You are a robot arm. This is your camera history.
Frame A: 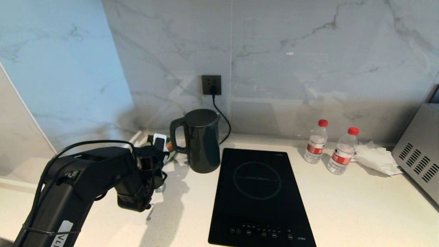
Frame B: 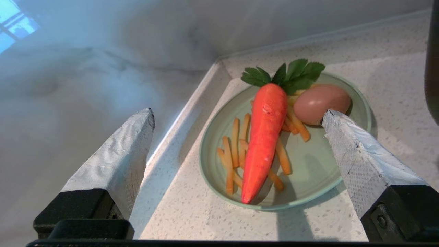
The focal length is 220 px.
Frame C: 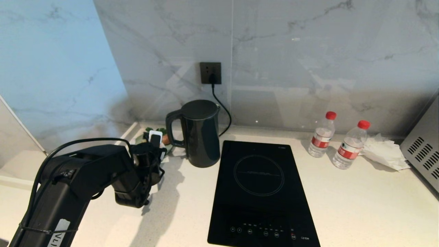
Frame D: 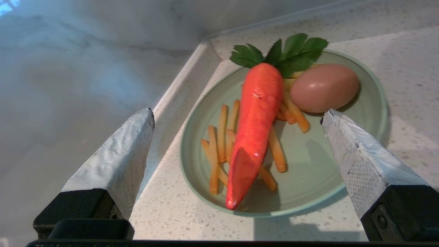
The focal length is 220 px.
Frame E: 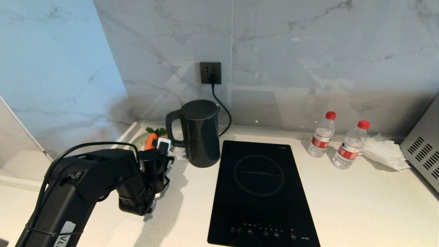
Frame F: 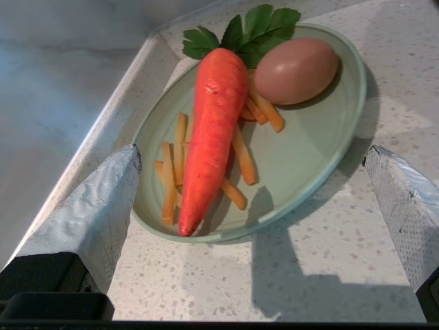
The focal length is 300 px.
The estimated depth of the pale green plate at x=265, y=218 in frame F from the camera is 16 cm.
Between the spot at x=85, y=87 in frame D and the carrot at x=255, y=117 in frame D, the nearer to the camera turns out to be the carrot at x=255, y=117 in frame D.
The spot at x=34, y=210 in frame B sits 22 cm from the camera.
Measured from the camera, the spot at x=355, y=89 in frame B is 24 cm away.
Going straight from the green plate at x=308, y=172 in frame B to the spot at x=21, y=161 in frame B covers 29 cm.
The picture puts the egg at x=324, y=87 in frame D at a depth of 19 cm.
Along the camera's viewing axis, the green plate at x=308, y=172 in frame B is 23 cm out.
